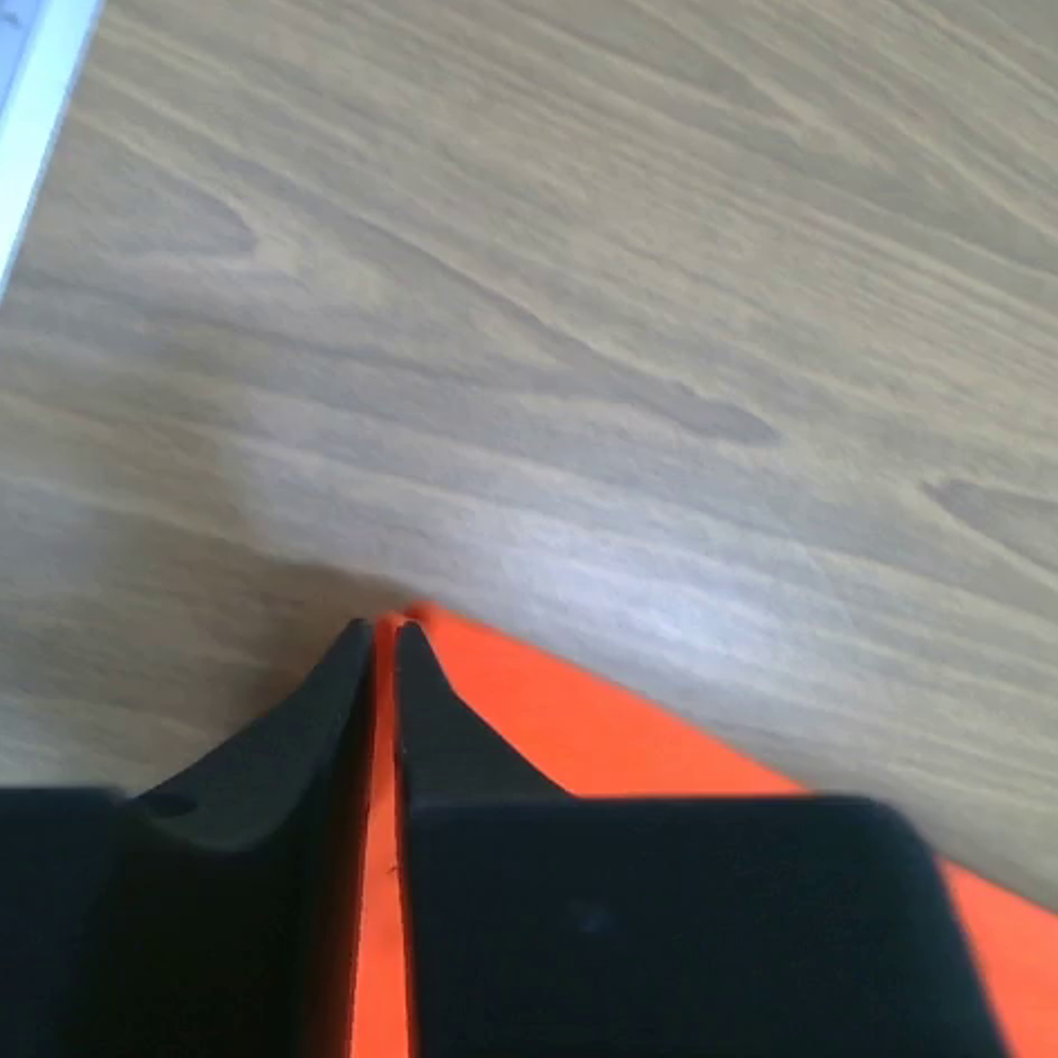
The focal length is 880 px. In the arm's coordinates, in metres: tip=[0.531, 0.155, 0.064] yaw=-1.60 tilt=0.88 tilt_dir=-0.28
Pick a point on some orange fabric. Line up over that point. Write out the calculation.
Orange fabric: at (1056, 980)
Where the gripper would land: (334, 597)
Offset right in the picture ~ 0.218 m
Offset up in the picture ~ -0.125 m
Picture right, in the arm's axes = (cos(yaw), sin(yaw)) = (cos(-1.60), sin(-1.60)) = (-0.029, -1.000)
Picture up, in the arm's axes = (-sin(yaw), cos(yaw)) = (1.000, -0.029)
Move = offset right * picture right + offset up * picture up = 0.218 * (-0.029, -1.000) + (-0.125) * (1.000, -0.029) = (-0.131, -0.214) m
Target = tip + move = (0.531, 0.155) + (-0.131, -0.214) = (0.400, -0.059) m
Distance to move = sqrt((-0.131)**2 + (-0.214)**2) = 0.251 m
Already lined up (within 0.02 m)? 0.251 >= 0.02, so no
